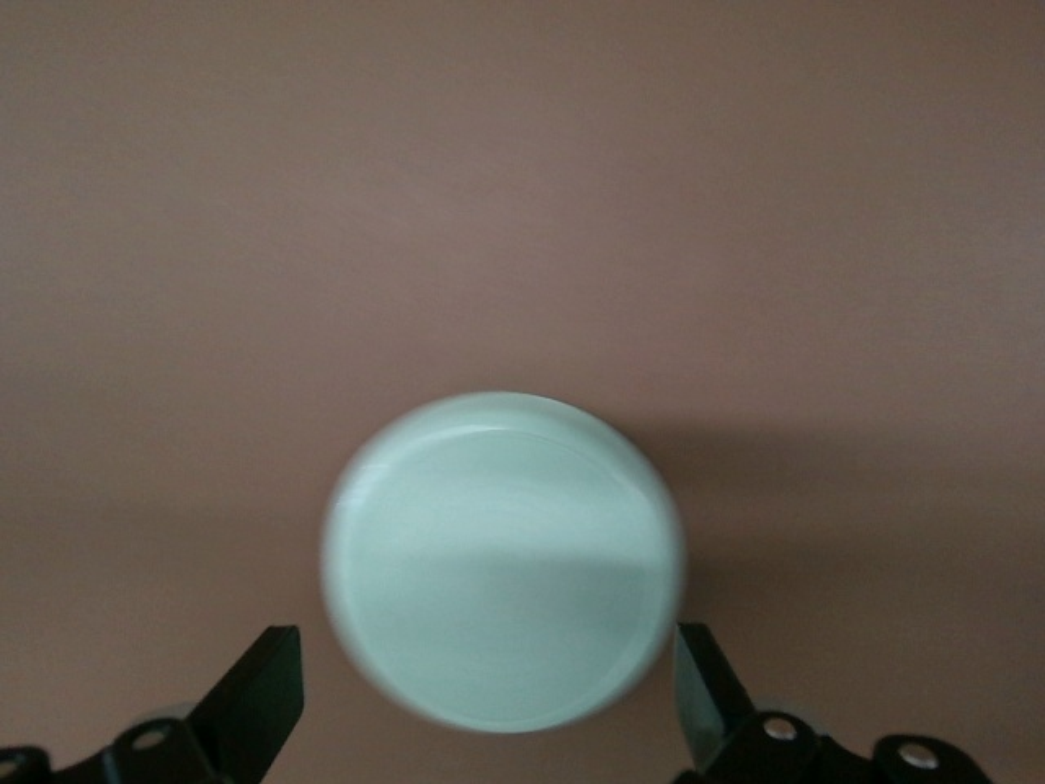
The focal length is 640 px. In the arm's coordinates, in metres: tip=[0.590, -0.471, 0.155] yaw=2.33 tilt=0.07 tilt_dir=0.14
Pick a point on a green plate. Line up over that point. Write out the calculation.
Green plate: at (498, 556)
Spot straight below the gripper: (518, 484)
Gap right in the image ≈ -0.011 m
Gap up in the image ≈ -0.036 m
Image right, in the arm's axes = (cos(yaw), sin(yaw)) = (cos(2.33), sin(2.33)) = (-0.688, 0.725)
Image up, in the arm's axes = (-sin(yaw), cos(yaw)) = (-0.725, -0.688)
Move = gap right × image right + gap up × image up = -0.011 × (-0.688, 0.725) + (-0.036) × (-0.725, -0.688) = (0.034, 0.017) m
Target = tip + move = (0.590, -0.471) + (0.034, 0.017) = (0.624, -0.454) m
Length of the move = √(0.034² + 0.017²) = 0.038 m
Already lined up (within 0.02 m)? 0.038 ≥ 0.02, so no
